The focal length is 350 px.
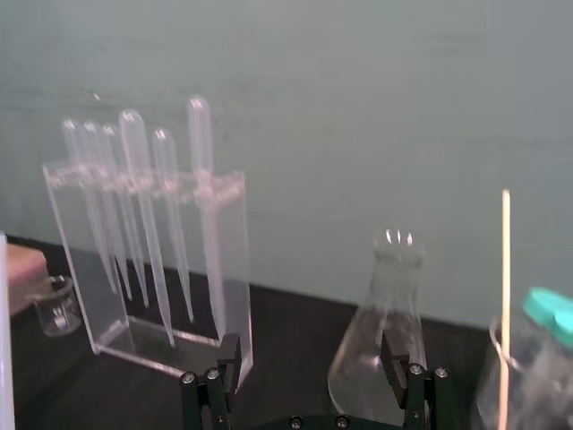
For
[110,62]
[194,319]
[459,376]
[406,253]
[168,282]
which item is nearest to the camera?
[406,253]

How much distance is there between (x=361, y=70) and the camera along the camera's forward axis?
0.555 m

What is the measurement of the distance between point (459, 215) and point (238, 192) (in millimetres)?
445

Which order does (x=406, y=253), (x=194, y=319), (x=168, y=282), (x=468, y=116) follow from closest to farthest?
(x=406, y=253) → (x=194, y=319) → (x=168, y=282) → (x=468, y=116)

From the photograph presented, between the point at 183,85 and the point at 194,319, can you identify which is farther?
the point at 183,85

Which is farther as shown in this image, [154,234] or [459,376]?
[459,376]

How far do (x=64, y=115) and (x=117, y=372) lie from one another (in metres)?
0.693

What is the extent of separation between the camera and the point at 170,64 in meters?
0.658

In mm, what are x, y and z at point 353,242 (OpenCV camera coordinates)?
(118, 41, 663)

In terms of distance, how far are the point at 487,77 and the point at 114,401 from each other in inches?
23.32

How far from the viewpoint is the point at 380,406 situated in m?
0.264

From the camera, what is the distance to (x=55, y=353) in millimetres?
346

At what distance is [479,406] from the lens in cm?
26.9

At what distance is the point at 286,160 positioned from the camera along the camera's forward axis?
0.656 meters

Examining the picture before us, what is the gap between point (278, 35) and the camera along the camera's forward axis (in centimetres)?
57.5

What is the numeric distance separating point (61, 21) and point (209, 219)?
2.335 ft

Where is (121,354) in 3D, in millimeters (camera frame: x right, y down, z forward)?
(-164, 130, 340)

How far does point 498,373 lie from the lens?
249 millimetres

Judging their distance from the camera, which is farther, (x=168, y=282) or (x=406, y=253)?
(x=168, y=282)

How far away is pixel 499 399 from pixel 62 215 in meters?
0.364

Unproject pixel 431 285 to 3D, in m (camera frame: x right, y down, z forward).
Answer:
(0.256, 0.117, 0.638)

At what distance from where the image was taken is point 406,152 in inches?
22.48

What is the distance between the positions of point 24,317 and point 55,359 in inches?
3.73
